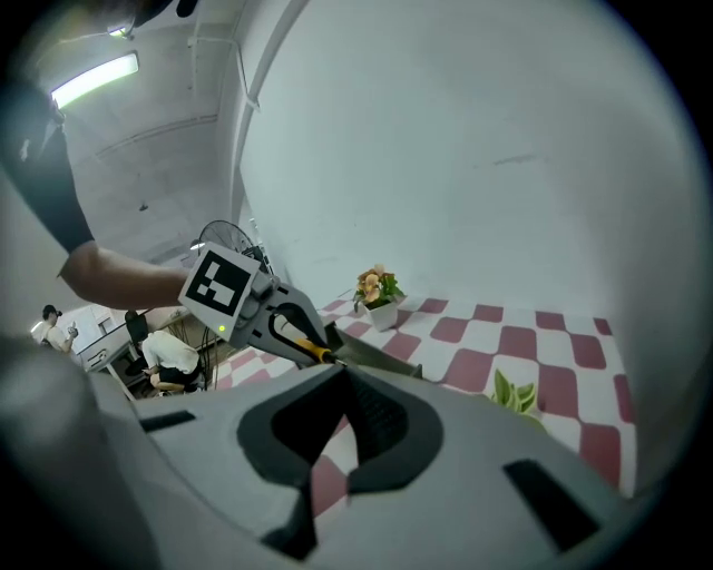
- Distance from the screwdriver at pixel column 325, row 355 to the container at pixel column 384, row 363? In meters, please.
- About 0.102 meters apart.
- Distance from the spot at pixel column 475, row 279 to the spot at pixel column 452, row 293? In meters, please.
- About 0.070 meters apart.
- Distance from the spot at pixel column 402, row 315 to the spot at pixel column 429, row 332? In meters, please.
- About 0.097 meters apart.
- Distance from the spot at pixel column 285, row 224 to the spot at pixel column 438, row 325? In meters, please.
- About 1.007 meters apart.
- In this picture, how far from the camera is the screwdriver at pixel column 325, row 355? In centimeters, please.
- It's about 22.7 centimeters away.
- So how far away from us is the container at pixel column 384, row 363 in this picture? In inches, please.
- Close to 10.3 inches.
